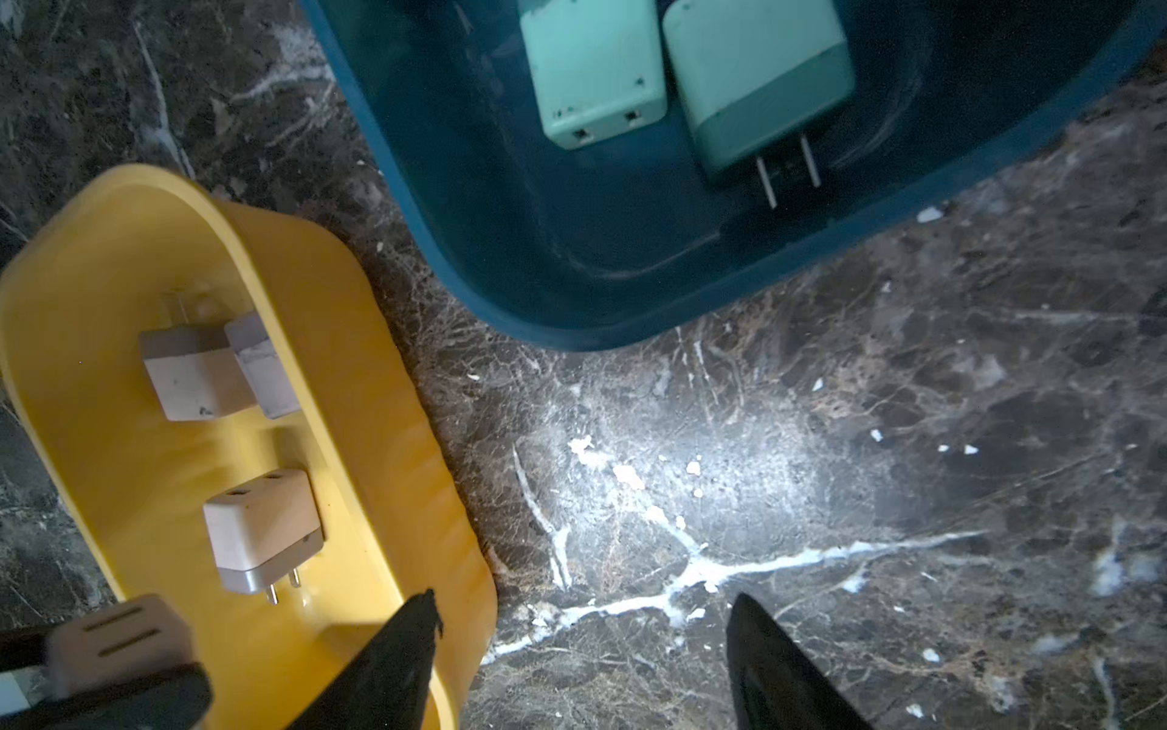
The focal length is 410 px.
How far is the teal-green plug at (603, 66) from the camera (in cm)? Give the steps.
Real size ≈ 4.0 cm
Edge pixels: (531, 76), (662, 58)
Size in the image = √((662 - 531)² + (76 - 58)²) = 132 px
Distance from the camera = focal length · real size / size in the image = 410 · 4.0 / 132 = 12.4 cm
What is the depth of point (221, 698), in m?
0.201
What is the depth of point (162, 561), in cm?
19.5
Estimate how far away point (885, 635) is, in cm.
16.7
